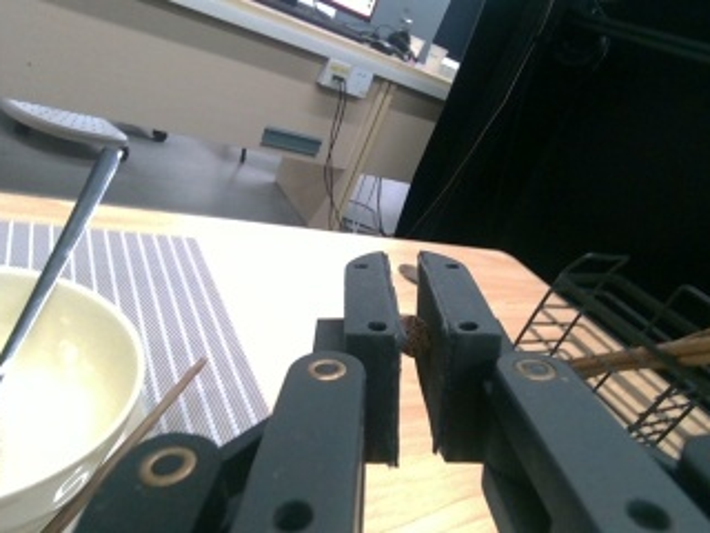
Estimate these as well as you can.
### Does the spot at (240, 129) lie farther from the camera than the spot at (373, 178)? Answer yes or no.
no

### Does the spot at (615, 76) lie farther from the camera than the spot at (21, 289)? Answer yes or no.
yes

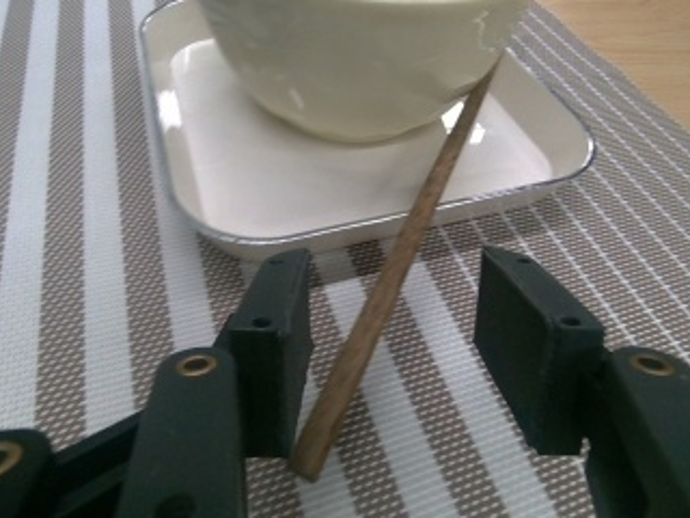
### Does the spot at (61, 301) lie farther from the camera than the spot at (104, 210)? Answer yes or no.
no

